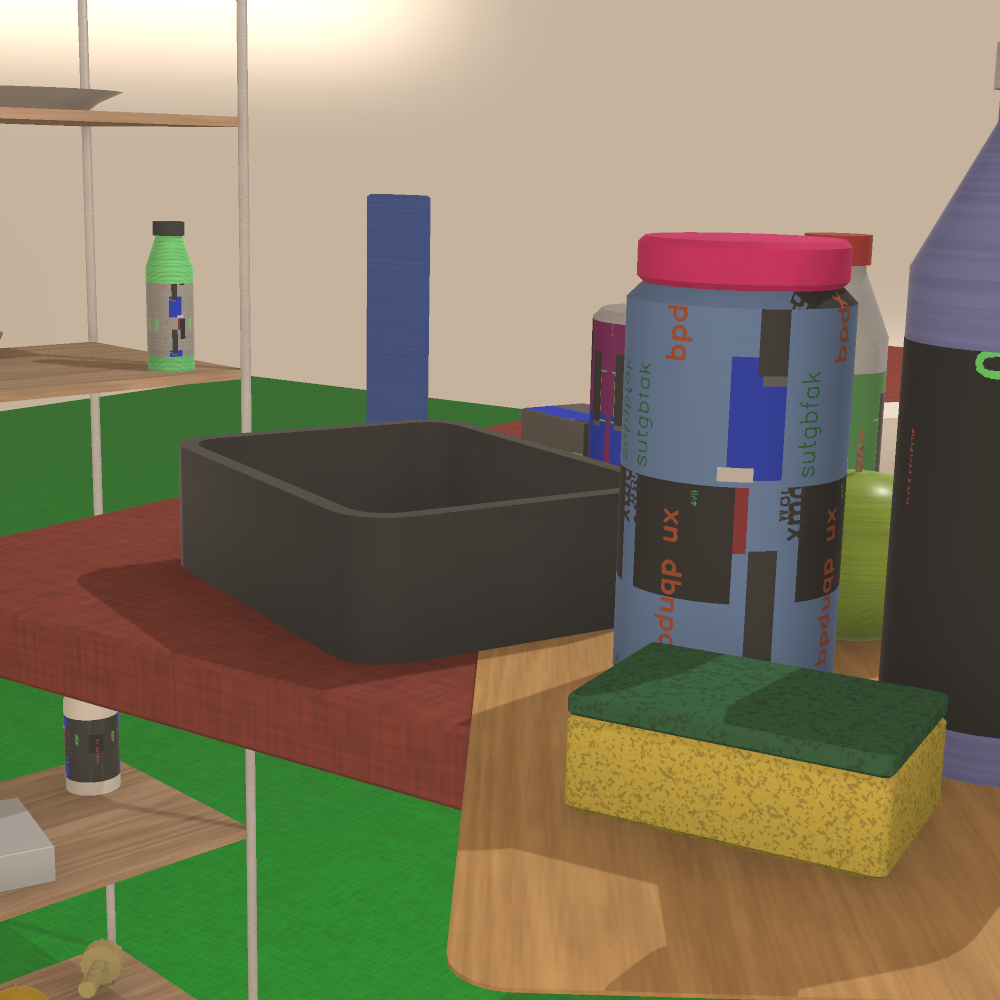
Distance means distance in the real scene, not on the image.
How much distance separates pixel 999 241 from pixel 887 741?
0.144 metres

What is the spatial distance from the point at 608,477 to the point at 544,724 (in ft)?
0.549

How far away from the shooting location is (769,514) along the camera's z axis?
1.650 feet

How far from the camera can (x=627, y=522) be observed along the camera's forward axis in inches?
20.84

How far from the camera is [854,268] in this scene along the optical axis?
0.702 m

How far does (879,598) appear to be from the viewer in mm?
578

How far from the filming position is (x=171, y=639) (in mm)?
594

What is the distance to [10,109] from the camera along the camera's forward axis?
135.1cm

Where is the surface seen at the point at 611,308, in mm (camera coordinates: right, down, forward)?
(52, -89, 740)

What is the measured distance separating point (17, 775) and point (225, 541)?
6.382 feet

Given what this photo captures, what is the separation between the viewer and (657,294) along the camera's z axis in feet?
1.661

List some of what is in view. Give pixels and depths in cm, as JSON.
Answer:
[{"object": "bin", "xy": [403, 558], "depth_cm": 56.0}]

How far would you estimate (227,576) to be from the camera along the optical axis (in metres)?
0.651

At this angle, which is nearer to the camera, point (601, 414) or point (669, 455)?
point (669, 455)

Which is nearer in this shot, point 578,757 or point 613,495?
point 578,757

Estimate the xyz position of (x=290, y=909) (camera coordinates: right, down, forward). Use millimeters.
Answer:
(-267, 522, 2031)

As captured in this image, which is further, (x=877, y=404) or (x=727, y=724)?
(x=877, y=404)

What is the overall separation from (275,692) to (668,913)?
8.16 inches
